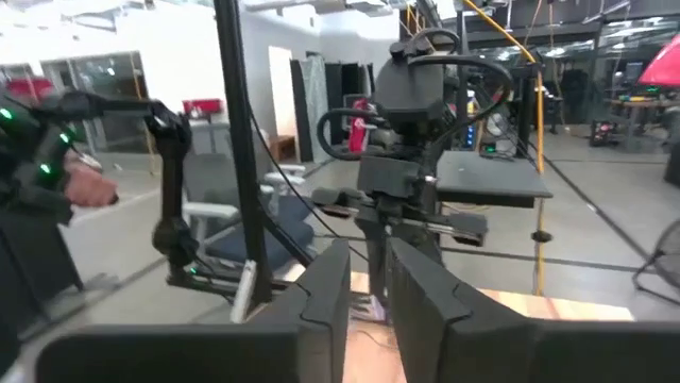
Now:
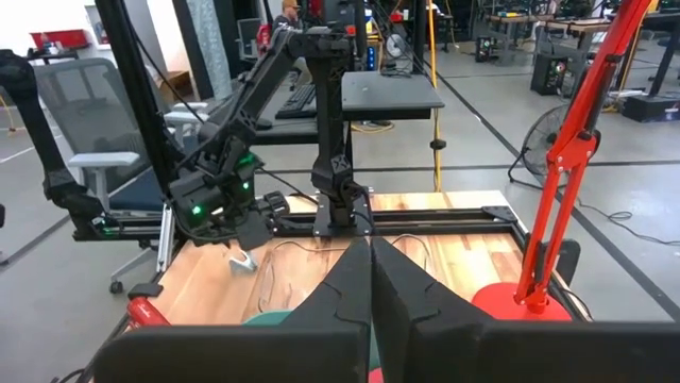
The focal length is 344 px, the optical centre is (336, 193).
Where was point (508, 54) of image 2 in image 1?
[632, 140]
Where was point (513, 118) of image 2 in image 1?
[641, 213]
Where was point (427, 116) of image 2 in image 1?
[530, 205]
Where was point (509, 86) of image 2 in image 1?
[634, 175]
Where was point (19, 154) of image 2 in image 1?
[149, 195]
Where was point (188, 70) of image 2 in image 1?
[294, 135]
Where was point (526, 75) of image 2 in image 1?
[657, 164]
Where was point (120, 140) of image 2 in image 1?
[226, 194]
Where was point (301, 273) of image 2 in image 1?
[370, 367]
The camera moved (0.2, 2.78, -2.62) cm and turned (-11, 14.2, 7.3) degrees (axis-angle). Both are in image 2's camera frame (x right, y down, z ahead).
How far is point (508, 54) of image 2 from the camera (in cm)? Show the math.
Match in image 1: (632, 140)
Lens distortion: small
Corrected for the turn = (632, 140) rotated by (11, -14.2, -7.3) degrees = (507, 54)
Disparity in x = 507 - 508 = -1 px, too small to triangulate
Depth by eye ≈ 620.1 cm
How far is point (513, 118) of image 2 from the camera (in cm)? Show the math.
Match in image 1: (641, 213)
Lens distortion: small
Corrected for the turn = (641, 213) rotated by (11, -14.2, -7.3) degrees = (514, 120)
Disparity in y = 120 - 118 = 2 px, too small to triangulate
Depth by eye ≈ 406.0 cm
